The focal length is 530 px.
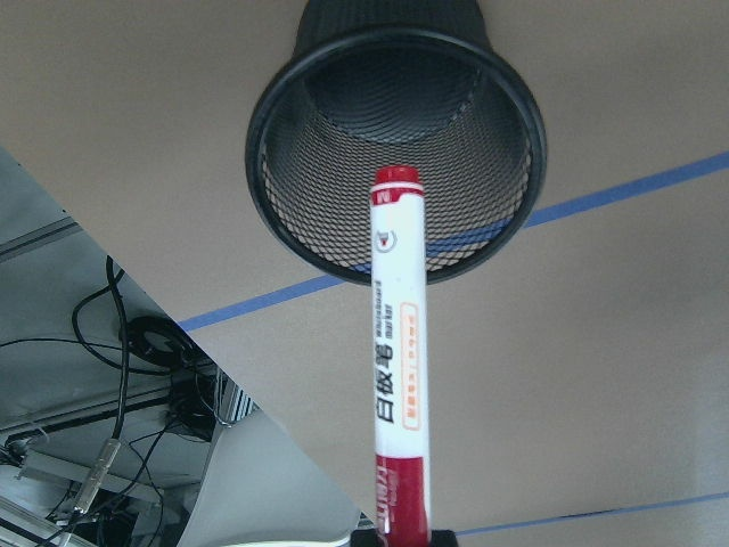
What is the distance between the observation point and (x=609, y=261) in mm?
319

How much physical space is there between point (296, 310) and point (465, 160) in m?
0.17

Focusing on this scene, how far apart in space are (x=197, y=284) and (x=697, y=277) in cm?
31.4

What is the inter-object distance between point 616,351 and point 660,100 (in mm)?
190

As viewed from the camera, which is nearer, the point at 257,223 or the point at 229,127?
the point at 229,127

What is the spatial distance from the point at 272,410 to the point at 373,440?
9.5cm

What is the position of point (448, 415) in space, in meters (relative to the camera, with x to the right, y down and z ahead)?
(0.069, 0.116, 0.439)

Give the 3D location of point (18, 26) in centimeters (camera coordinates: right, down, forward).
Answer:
(-15.6, -11.2, 23.6)

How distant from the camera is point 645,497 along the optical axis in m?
0.53

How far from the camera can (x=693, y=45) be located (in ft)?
0.76

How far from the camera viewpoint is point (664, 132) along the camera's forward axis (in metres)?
0.26

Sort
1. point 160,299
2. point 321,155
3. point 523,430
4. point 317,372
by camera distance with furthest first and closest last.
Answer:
point 523,430
point 317,372
point 160,299
point 321,155

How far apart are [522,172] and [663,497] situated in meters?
0.50

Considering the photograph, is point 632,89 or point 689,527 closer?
point 632,89

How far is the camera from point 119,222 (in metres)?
0.31

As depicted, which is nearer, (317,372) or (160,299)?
(160,299)

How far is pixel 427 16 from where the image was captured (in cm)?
15.5

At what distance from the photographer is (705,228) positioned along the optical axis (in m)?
0.30

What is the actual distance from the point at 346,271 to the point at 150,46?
0.14 m

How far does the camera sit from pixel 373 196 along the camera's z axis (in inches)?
5.28

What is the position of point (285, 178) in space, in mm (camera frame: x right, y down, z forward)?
(-29, -36, 194)

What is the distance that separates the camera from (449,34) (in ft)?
0.44

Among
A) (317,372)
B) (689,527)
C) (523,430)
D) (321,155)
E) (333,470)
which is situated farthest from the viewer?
(689,527)
